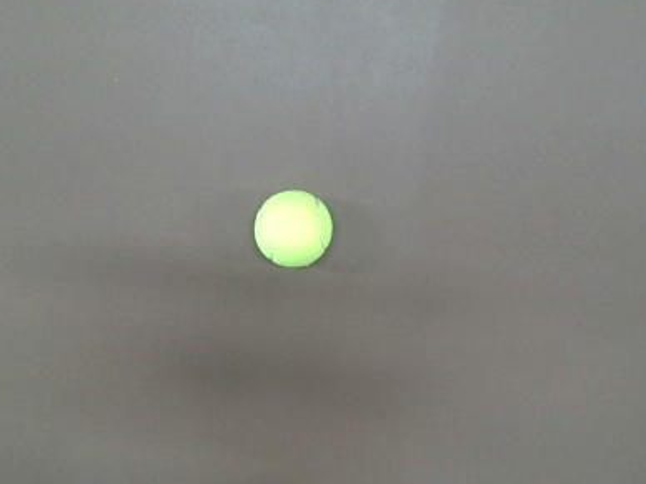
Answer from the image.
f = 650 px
| viewer distance to the tennis ball @ (x=295, y=227) | 517mm. |
| width of the tennis ball @ (x=295, y=227) | 63mm. |
